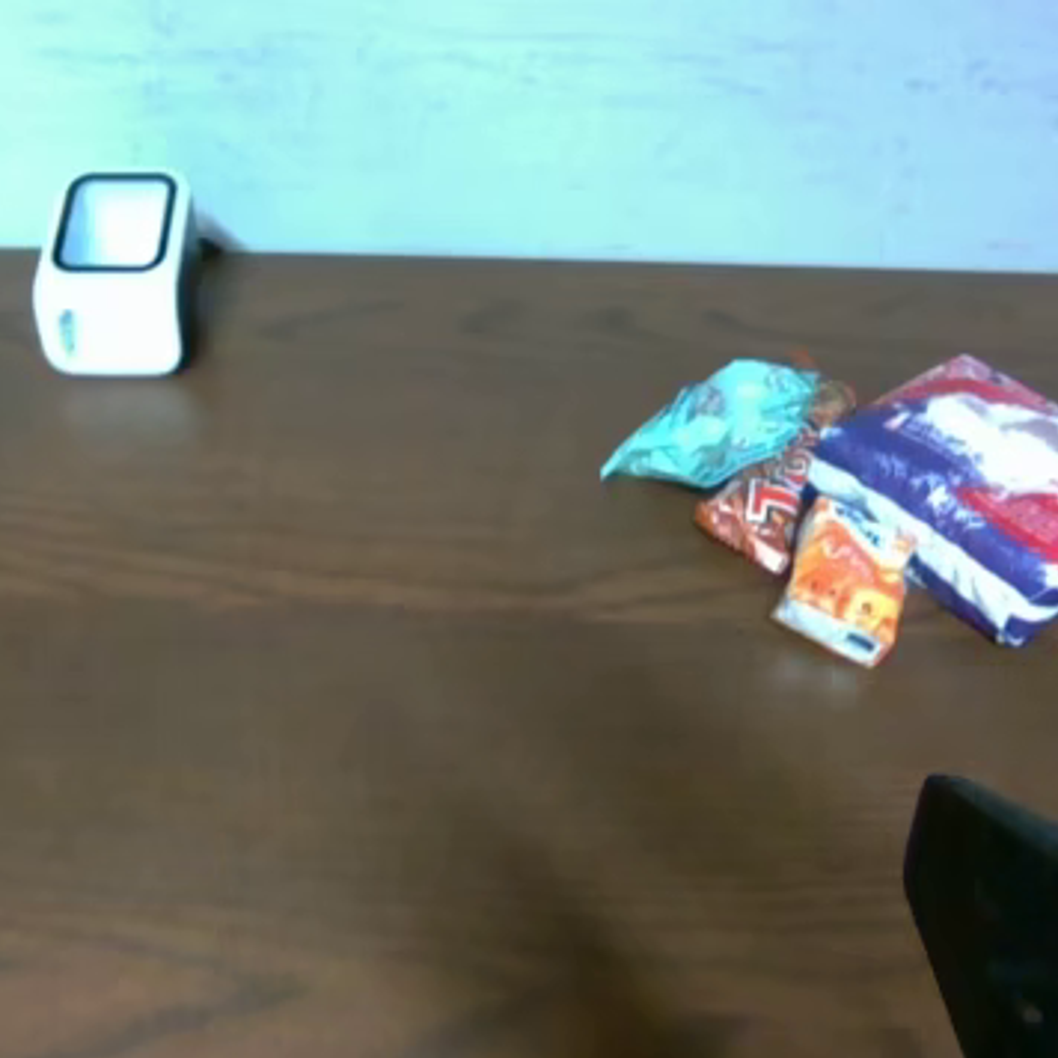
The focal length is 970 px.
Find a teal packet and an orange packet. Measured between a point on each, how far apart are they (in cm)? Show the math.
Teal packet: at (732, 420), depth ≈ 51.1 cm
Orange packet: at (842, 598), depth ≈ 43.8 cm
Gap in the image plane ≈ 9.3 cm
Depth gap = 51.1 − 43.8 = 7.3 cm
Straight-line distance = √(gap in the image plane² + depth gap²) = √(9.3² + 7.3²) = 11.8 cm
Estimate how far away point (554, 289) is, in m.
0.687
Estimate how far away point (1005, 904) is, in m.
0.080
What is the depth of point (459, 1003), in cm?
34.5
